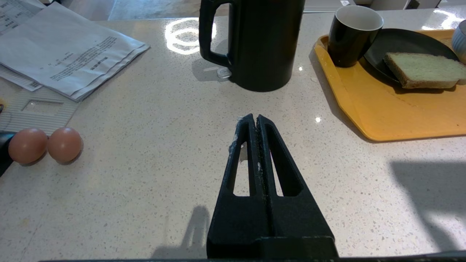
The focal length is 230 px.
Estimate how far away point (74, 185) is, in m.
0.356
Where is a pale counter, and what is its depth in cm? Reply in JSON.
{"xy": [146, 153], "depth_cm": 38.9}
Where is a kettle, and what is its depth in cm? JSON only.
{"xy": [262, 40], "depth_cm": 38.0}
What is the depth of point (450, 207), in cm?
33.3
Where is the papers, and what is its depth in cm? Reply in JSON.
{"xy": [69, 54], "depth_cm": 52.7}
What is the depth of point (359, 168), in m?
0.370
